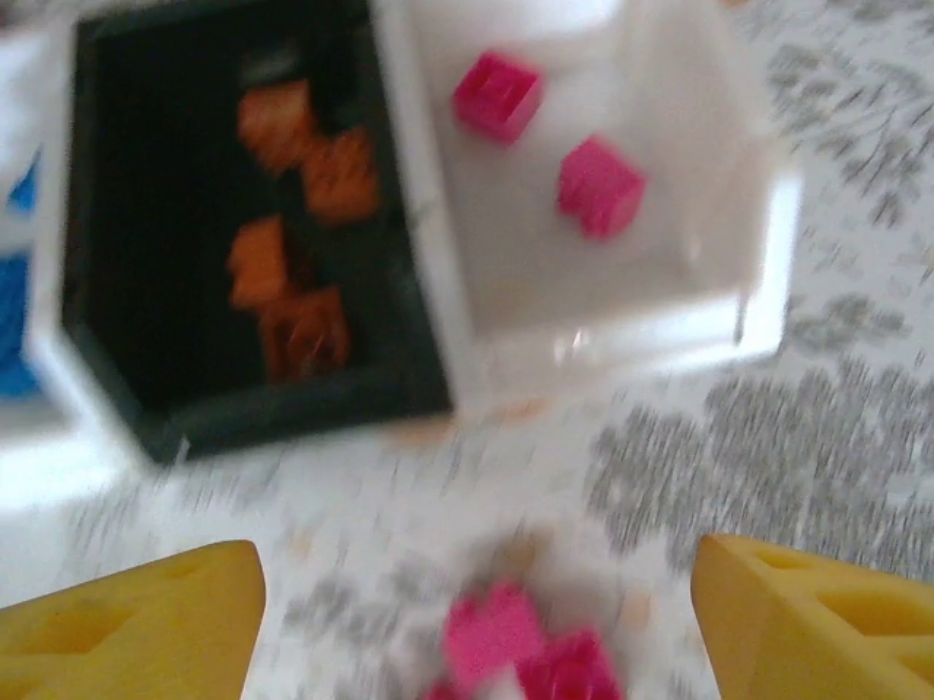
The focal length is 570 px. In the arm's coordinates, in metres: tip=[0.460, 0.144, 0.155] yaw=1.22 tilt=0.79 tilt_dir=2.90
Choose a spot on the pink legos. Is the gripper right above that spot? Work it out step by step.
Pink legos: pixel (504, 649)
Where the gripper would land: (514, 559)
Offset right in the picture ≈ -0.003 m
Offset up in the picture ≈ -0.028 m
Picture right, in the arm's axes = (cos(yaw), sin(yaw)) = (cos(1.22), sin(1.22)) = (0.344, 0.939)
Picture up, in the arm's axes = (-sin(yaw), cos(yaw)) = (-0.939, 0.344)
Move = offset right × picture right + offset up × picture up = -0.003 × (0.344, 0.939) + (-0.028) × (-0.939, 0.344) = (0.025, -0.012) m
Target = tip + move = (0.460, 0.144) + (0.025, -0.012) = (0.485, 0.132) m
Distance to move = √(0.025² + (-0.012)²) = 0.028 m
Lined up (within 0.02 m)? 0.028 ≥ 0.02, so no
